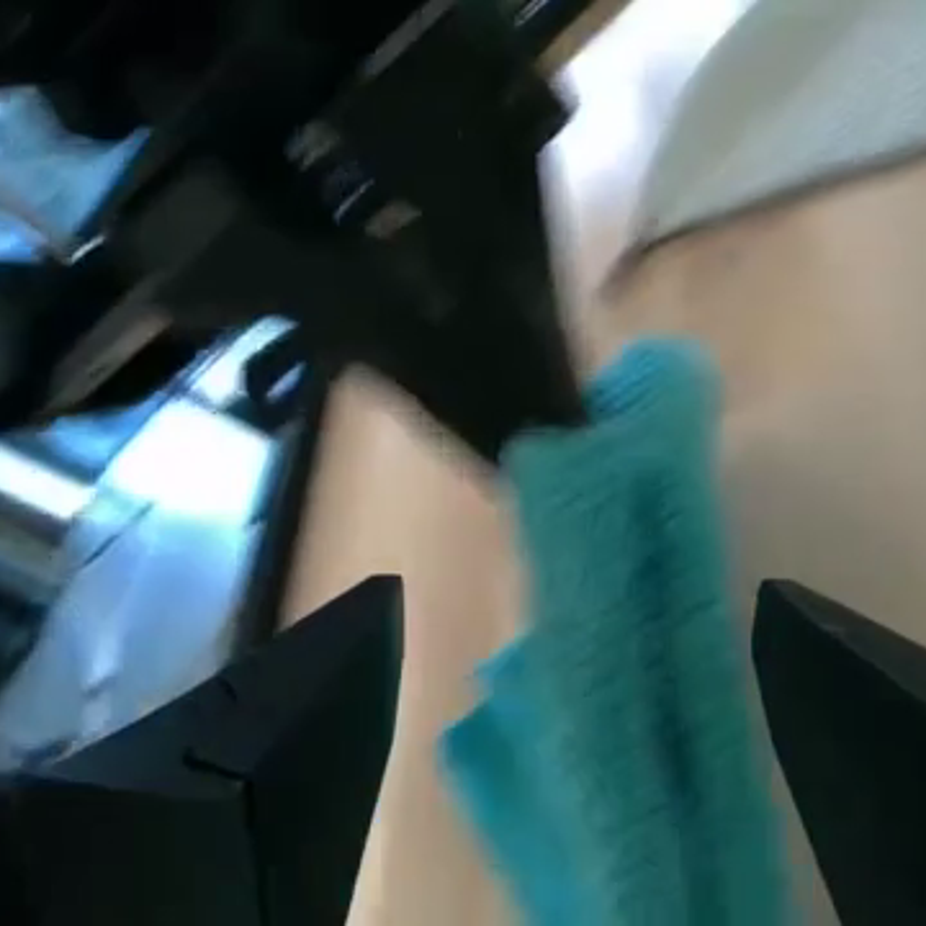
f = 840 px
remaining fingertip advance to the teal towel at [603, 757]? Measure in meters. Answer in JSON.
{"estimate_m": 0.020}
